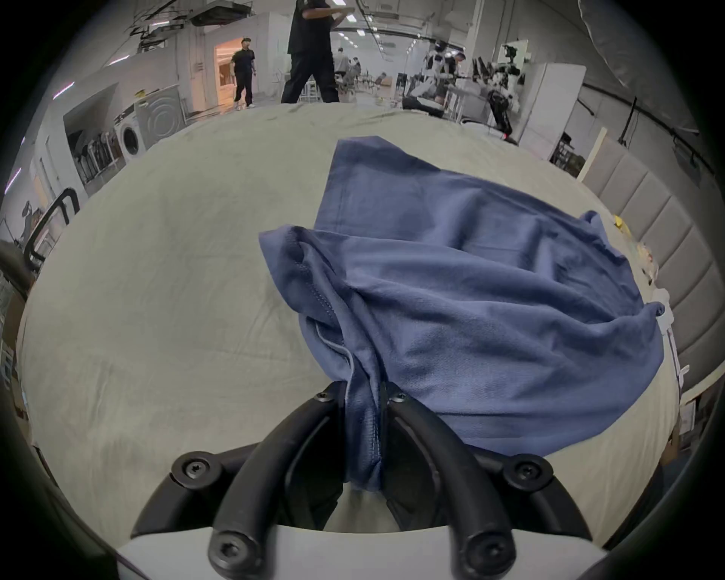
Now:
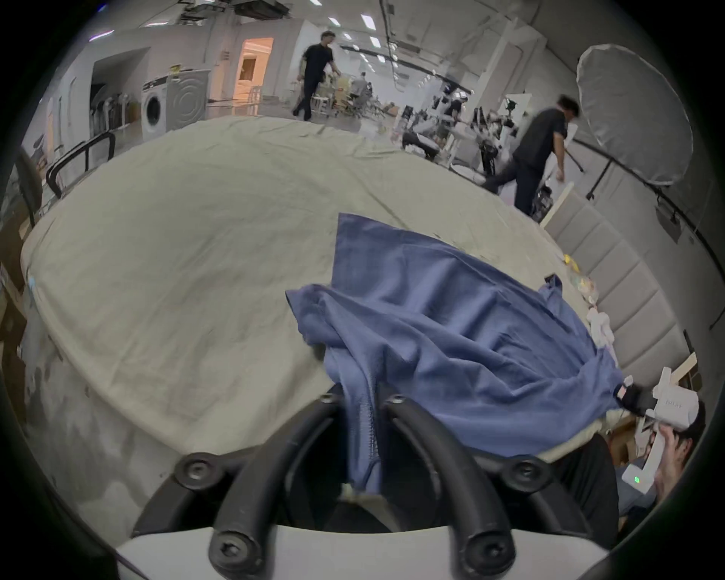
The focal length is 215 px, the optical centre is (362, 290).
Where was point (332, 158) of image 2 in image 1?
[296, 136]
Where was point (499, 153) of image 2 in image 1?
[509, 103]
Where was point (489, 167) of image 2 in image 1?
[502, 120]
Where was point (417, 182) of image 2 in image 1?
[433, 144]
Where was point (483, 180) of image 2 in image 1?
[499, 134]
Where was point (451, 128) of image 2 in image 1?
[451, 86]
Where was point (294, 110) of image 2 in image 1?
[283, 98]
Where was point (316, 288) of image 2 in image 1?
moved
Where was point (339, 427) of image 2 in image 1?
on the gripper
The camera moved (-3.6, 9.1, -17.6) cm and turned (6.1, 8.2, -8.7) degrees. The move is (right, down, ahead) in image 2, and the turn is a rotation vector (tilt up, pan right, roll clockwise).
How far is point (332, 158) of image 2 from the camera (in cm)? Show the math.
Same point in image 1: (296, 136)
Lens distortion: too large to triangulate
Depth ≈ 46.8 cm
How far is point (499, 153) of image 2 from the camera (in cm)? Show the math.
Same point in image 1: (509, 103)
Lens distortion: too large to triangulate
Depth ≈ 196.2 cm
